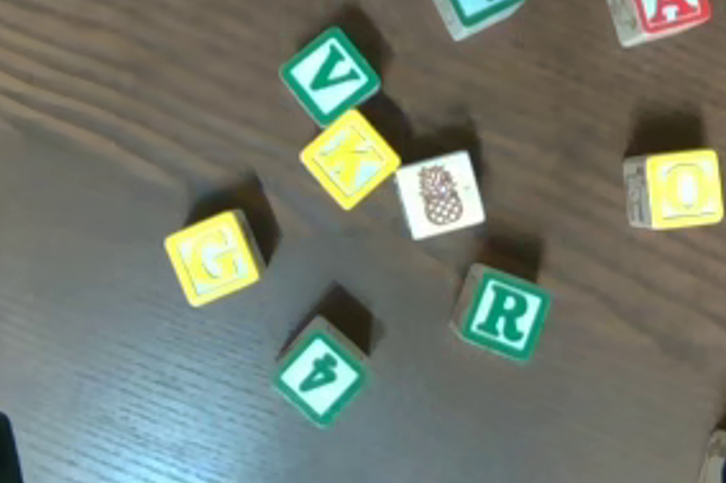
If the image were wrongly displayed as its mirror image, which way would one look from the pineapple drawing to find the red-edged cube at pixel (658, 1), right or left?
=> Left.
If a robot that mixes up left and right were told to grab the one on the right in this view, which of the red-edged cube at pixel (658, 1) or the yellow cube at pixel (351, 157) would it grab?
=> The yellow cube.
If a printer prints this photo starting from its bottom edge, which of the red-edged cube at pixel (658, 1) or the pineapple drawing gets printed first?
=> The pineapple drawing.
